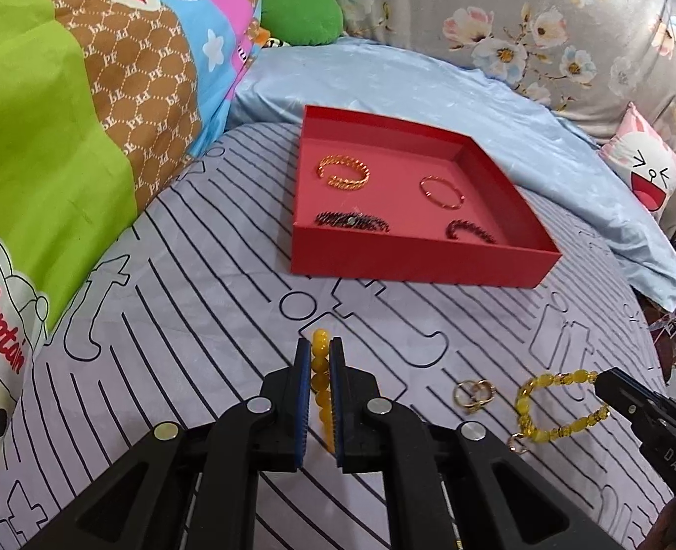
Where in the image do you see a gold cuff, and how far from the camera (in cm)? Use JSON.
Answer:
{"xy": [344, 175], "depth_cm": 32.6}

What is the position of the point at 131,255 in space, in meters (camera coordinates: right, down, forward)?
(-0.166, -0.015, 0.205)

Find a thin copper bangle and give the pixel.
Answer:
[441, 192]

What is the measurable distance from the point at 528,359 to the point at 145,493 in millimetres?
259

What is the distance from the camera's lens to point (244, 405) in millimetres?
77

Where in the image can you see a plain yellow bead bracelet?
(319, 381)

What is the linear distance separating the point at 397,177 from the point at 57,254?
1.173 ft

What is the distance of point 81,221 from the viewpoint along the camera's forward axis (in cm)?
17.6

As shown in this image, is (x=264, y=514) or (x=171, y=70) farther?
(x=171, y=70)

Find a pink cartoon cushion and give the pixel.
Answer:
[651,164]

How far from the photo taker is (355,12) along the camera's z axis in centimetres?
79.8

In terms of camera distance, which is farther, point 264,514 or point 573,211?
point 573,211

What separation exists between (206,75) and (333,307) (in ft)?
1.101

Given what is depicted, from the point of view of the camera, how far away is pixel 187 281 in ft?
0.664

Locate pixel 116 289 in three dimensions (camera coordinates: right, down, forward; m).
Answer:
(-0.162, 0.012, 0.181)

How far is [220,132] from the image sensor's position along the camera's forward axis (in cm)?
37.9

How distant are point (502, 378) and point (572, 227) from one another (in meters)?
0.345

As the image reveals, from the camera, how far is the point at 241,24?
0.358 m

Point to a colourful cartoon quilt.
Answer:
(47, 144)

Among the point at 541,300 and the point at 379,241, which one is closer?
the point at 379,241

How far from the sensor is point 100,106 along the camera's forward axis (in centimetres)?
18.0

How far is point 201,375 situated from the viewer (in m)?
0.163

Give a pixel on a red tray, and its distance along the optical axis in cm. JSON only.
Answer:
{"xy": [418, 263], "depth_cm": 22.2}
